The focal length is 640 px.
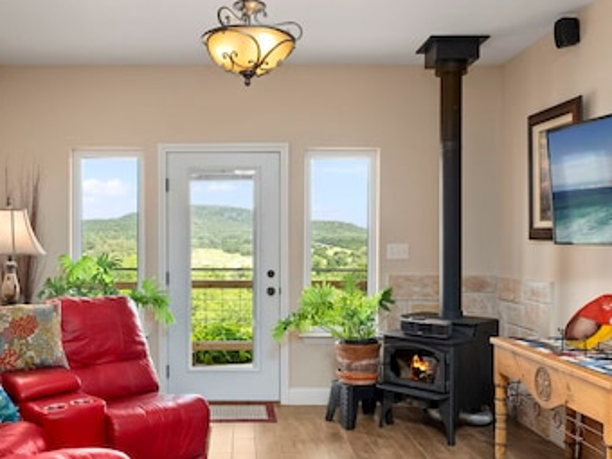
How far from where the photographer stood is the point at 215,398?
199 inches

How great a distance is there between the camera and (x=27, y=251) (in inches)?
156

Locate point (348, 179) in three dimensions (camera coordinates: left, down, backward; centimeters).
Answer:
(-32, -40, -521)

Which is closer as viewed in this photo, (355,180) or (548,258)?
(548,258)

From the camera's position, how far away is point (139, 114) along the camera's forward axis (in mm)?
4963

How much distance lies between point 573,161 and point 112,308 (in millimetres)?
2700

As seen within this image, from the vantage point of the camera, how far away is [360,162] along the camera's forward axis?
5.23m

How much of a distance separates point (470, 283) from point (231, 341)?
1.93 meters

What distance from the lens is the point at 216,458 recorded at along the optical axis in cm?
378

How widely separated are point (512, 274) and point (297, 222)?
1638 millimetres

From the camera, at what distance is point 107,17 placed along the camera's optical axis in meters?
3.85

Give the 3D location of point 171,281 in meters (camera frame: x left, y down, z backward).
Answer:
(1.06, 0.41, -4.99)

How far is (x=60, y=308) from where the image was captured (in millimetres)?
3613

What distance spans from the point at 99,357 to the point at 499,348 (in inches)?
89.8

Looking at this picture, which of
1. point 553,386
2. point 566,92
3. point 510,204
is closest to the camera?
point 553,386

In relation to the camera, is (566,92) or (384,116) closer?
(566,92)

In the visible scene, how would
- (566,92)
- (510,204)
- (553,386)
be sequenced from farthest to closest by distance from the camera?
(510,204) > (566,92) > (553,386)

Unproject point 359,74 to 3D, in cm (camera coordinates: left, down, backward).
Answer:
(-40, -121, -514)

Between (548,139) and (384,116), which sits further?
(384,116)

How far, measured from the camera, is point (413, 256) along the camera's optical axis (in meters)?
5.17

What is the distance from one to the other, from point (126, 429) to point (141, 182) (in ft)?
7.80

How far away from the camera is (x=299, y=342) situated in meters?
5.09

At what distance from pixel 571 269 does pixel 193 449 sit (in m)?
2.52
